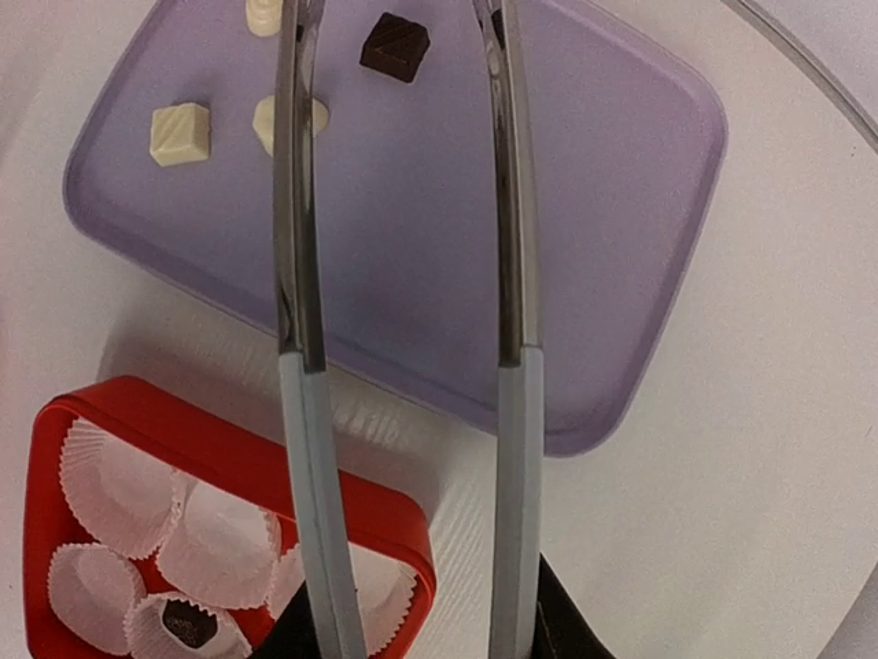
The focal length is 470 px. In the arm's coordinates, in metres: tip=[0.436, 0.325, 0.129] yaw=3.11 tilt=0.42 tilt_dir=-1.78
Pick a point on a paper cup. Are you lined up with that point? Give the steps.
Paper cup: pixel (96, 584)
Spot straight below the gripper: (405, 429)
Offset right in the image: about -0.180 m
Offset up in the image: about -0.093 m
Image right, in the arm's axes = (cos(yaw), sin(yaw)) = (cos(3.11), sin(3.11)) = (-1.000, 0.032)
Image up, in the arm's axes = (-sin(yaw), cos(yaw)) = (-0.032, -1.000)
Move = offset right * image right + offset up * image up = -0.180 * (-1.000, 0.032) + (-0.093) * (-0.032, -1.000) = (0.183, 0.087) m
Goal = tip + move = (0.436, 0.325) + (0.183, 0.087) = (0.619, 0.412) m
Length of the move = sqrt(0.183^2 + 0.087^2) = 0.203 m
Lined up (within 0.02 m)? 0.203 >= 0.02, so no
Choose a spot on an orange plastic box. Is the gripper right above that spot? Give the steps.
Orange plastic box: pixel (202, 445)
Spot straight below the gripper: (405, 429)
Offset right in the image: about -0.084 m
Offset up in the image: about 0.003 m
Image right, in the arm's axes = (cos(yaw), sin(yaw)) = (cos(3.11), sin(3.11)) = (-1.000, 0.032)
Image up, in the arm's axes = (-sin(yaw), cos(yaw)) = (-0.032, -1.000)
Move = offset right * image right + offset up * image up = -0.084 * (-1.000, 0.032) + 0.003 * (-0.032, -1.000) = (0.084, -0.006) m
Goal = tip + move = (0.436, 0.325) + (0.084, -0.006) = (0.520, 0.319) m
Length of the move = sqrt(0.084^2 + (-0.006)^2) = 0.084 m
Lined up (within 0.02 m)? 0.084 >= 0.02, so no
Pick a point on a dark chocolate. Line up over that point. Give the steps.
Dark chocolate: pixel (394, 48)
Spot straight below the gripper: (405, 429)
Offset right in the image: about -0.004 m
Offset up in the image: about 0.176 m
Image right, in the arm's axes = (cos(yaw), sin(yaw)) = (cos(3.11), sin(3.11)) = (-1.000, 0.032)
Image up, in the arm's axes = (-sin(yaw), cos(yaw)) = (-0.032, -1.000)
Move = offset right * image right + offset up * image up = -0.004 * (-1.000, 0.032) + 0.176 * (-0.032, -1.000) = (-0.002, -0.176) m
Goal = tip + move = (0.436, 0.325) + (-0.002, -0.176) = (0.434, 0.149) m
Length of the move = sqrt((-0.002)^2 + (-0.176)^2) = 0.176 m
Lined up already (within 0.02 m)? 0.176 >= 0.02, so no
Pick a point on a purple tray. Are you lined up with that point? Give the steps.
Purple tray: pixel (629, 124)
Spot straight below the gripper: (405, 429)
Offset right in the image: about 0.116 m
Offset up in the image: about 0.152 m
Image right, in the arm's axes = (cos(yaw), sin(yaw)) = (cos(3.11), sin(3.11)) = (-1.000, 0.032)
Image up, in the arm's axes = (-sin(yaw), cos(yaw)) = (-0.032, -1.000)
Move = offset right * image right + offset up * image up = 0.116 * (-1.000, 0.032) + 0.152 * (-0.032, -1.000) = (-0.121, -0.148) m
Goal = tip + move = (0.436, 0.325) + (-0.121, -0.148) = (0.315, 0.177) m
Length of the move = sqrt((-0.121)^2 + (-0.148)^2) = 0.191 m
Lined up (within 0.02 m)? 0.191 >= 0.02, so no
